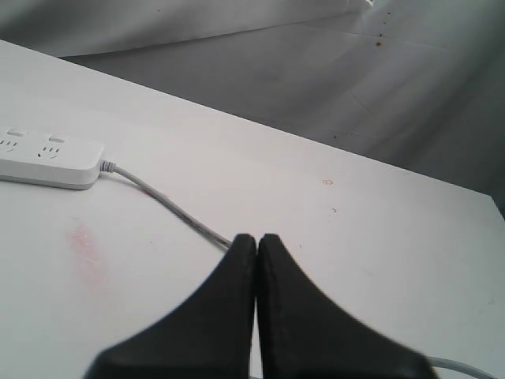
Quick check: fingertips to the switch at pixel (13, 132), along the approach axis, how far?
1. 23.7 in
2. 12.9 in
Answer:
2. 12.9 in
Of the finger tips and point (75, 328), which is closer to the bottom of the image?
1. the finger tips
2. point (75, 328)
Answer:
2. point (75, 328)
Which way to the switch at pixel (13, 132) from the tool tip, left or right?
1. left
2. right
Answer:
1. left
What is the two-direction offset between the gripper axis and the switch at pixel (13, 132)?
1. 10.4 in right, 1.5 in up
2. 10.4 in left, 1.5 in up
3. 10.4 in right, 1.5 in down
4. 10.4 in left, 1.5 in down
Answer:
4. 10.4 in left, 1.5 in down
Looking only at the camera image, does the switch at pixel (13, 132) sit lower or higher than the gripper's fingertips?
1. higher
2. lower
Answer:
1. higher
